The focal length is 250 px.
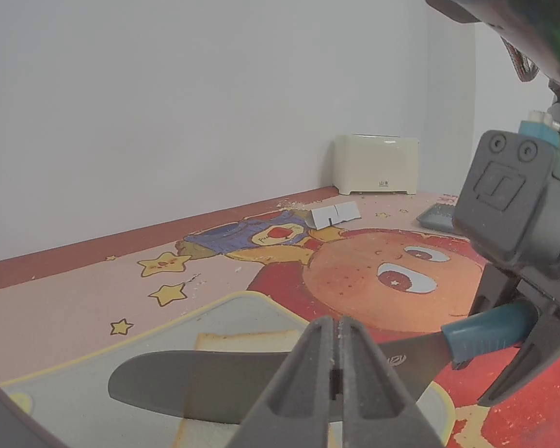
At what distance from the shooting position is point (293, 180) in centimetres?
64.7

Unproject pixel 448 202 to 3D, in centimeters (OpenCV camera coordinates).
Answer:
(43.2, -4.6, 55.9)

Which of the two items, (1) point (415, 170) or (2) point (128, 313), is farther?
(1) point (415, 170)

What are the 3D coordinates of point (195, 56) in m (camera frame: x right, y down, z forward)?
(-0.167, -0.299, 0.399)

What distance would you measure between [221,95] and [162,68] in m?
0.13

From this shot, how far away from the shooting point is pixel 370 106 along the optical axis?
2.611 ft

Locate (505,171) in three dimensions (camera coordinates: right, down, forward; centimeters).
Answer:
(6.2, -1.3, 5.2)

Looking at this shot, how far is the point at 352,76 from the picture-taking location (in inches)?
27.50

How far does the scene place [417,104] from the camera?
3.501 feet

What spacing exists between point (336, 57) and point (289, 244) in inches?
23.86

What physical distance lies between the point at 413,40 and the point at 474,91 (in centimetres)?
40.9

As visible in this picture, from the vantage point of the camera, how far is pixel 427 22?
3.226 ft

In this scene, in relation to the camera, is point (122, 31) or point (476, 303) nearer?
point (476, 303)

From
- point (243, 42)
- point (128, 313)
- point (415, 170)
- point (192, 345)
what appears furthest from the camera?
point (415, 170)

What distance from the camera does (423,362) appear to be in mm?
68

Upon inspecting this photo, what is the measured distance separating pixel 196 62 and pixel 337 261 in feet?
1.38

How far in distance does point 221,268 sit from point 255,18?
0.51m

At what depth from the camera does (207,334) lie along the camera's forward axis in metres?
0.19

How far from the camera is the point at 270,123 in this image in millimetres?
553

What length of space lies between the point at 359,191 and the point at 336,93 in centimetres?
30.8

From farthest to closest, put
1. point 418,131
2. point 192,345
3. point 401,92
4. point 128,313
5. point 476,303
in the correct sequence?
point 418,131 > point 401,92 > point 128,313 > point 192,345 > point 476,303

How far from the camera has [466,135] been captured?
1017 millimetres

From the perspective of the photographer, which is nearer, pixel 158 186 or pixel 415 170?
pixel 158 186
